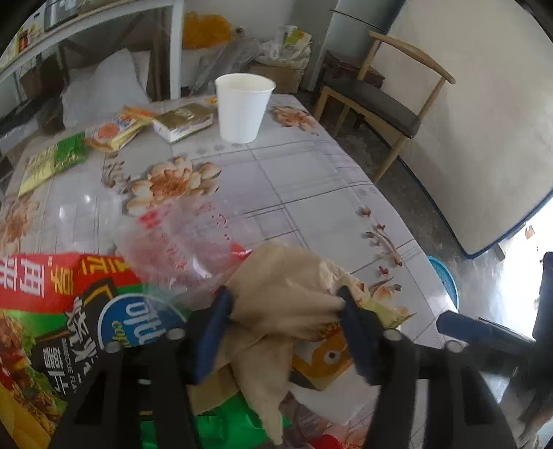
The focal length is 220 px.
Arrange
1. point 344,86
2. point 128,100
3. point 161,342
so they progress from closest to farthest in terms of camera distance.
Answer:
point 161,342
point 344,86
point 128,100

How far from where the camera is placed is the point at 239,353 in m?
0.098

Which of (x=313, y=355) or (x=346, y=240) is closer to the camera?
(x=313, y=355)

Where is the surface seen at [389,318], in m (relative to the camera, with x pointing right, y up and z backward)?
(0.061, -0.050, -0.101)

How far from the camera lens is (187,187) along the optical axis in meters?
0.223

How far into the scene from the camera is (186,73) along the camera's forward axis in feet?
3.591

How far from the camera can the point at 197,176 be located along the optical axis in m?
0.234

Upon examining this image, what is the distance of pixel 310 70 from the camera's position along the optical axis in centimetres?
133.9

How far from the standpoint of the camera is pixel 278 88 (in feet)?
4.038

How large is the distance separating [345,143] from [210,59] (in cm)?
96.3

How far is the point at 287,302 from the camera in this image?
0.100 m

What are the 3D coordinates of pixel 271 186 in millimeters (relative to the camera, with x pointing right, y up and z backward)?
(-6, 43, -246)

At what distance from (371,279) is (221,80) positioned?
0.290 meters

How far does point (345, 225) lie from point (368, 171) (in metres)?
0.993

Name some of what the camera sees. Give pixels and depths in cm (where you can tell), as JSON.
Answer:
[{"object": "yellow wrapper", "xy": [327, 352], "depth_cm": 9.7}, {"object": "red-and-green snack bag", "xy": [44, 320]}, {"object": "table", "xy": [298, 182], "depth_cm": 25.8}, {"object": "clear plastic bag", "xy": [178, 239]}, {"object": "crumpled tan paper", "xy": [281, 283], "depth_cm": 10.7}, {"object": "white paper cup", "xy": [242, 109], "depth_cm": 23.9}]

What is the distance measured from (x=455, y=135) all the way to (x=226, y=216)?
1286mm

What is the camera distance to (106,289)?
0.095 metres

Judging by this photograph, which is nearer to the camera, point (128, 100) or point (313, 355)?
point (313, 355)
